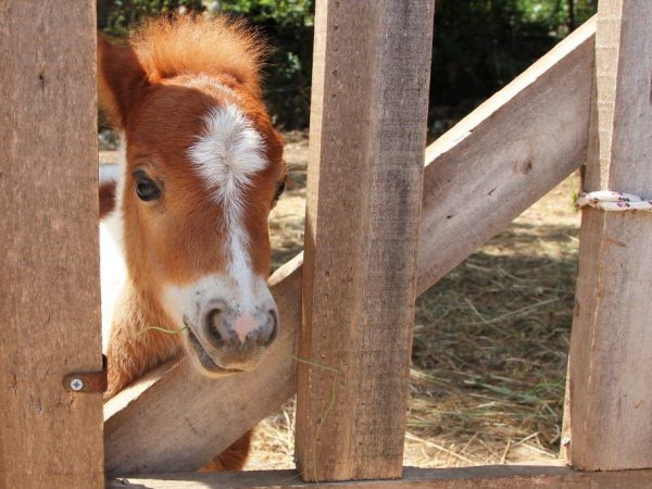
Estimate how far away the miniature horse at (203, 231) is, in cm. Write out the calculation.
Edges: (200, 14), (206, 371)
Real span ≈ 31.2 cm
Apparent span = √((206 - 200)² + (371 - 14)²) = 357 px
Focal length ≈ 1440 px
Distance = focal length · real span / apparent span = 1440 · 31.2 / 357 = 125.8 cm
